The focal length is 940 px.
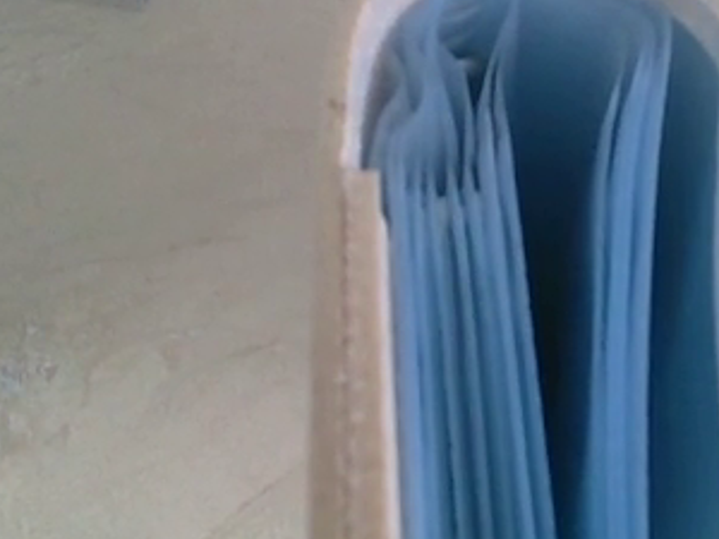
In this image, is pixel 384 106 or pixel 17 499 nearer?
pixel 384 106

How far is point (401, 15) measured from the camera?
64 mm

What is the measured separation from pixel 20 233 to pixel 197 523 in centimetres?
10.9

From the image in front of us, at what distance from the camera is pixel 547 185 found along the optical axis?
68mm

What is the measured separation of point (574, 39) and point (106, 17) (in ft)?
1.075

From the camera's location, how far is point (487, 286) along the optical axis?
0.059 meters

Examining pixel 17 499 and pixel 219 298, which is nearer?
pixel 17 499

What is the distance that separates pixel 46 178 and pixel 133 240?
0.114ft

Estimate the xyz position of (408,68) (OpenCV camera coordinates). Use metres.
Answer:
(0.003, -0.014, 0.064)

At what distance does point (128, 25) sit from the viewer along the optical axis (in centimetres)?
37.2

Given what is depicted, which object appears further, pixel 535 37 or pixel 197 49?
pixel 197 49

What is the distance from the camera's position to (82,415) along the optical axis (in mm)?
300

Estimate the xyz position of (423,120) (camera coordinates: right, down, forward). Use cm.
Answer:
(0.4, -1.0, 6.2)

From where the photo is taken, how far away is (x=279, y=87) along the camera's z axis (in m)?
0.417

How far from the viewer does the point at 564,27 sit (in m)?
0.067

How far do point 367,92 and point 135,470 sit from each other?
26.2cm

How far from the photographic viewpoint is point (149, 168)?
353mm
